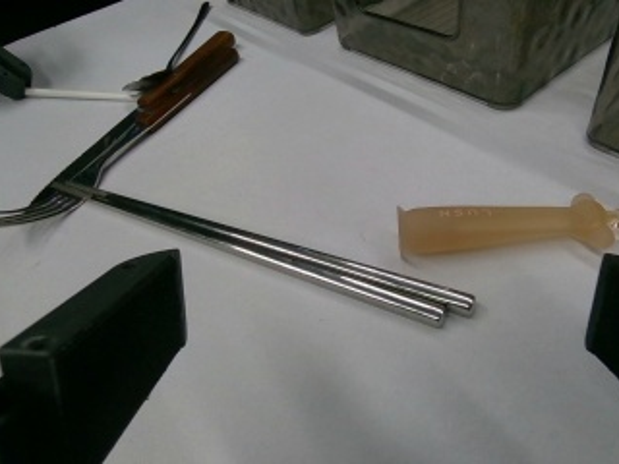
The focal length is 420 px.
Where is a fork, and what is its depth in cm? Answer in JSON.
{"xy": [213, 60], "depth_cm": 30.8}
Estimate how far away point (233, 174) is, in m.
0.230
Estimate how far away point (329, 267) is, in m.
0.175
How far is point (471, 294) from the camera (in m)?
0.153
